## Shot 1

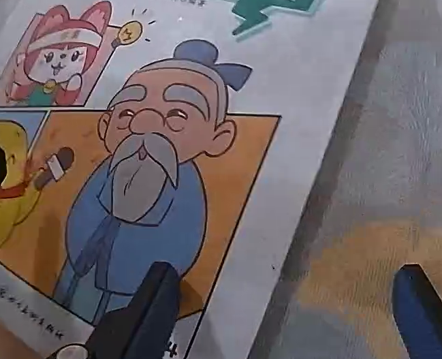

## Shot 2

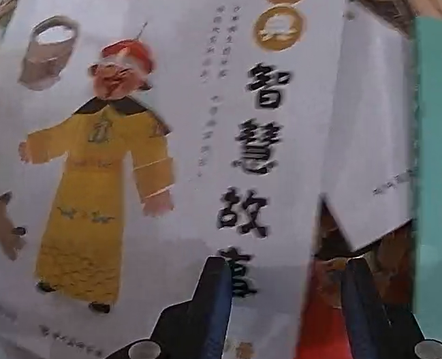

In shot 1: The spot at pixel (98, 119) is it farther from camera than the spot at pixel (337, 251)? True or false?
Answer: true
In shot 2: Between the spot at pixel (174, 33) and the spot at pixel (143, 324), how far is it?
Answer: 11.4 cm
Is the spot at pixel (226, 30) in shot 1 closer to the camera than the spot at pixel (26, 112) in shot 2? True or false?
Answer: true
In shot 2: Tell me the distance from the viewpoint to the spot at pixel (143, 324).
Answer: 14.6 cm
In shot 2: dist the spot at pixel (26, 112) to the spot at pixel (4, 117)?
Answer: 1.6 cm
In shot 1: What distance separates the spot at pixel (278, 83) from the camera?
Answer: 13.1 cm
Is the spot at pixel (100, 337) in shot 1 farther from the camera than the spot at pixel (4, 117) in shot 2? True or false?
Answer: false
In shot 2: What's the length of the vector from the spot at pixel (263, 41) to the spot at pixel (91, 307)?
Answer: 12.2 cm
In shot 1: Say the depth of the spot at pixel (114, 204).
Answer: 13.6 cm
